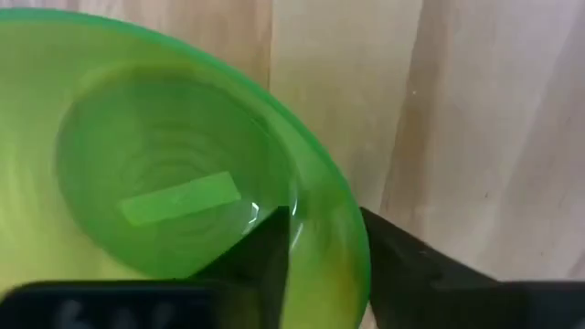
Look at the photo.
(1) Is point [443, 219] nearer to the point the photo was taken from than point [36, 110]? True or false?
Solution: false
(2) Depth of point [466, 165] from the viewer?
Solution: 113 millimeters
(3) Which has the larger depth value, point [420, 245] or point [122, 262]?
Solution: point [122, 262]
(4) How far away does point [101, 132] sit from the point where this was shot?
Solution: 105 millimeters
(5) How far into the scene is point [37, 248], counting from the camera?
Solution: 118 millimeters
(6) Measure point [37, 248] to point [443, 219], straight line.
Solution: 166 millimeters
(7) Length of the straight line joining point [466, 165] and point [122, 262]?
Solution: 146 millimeters
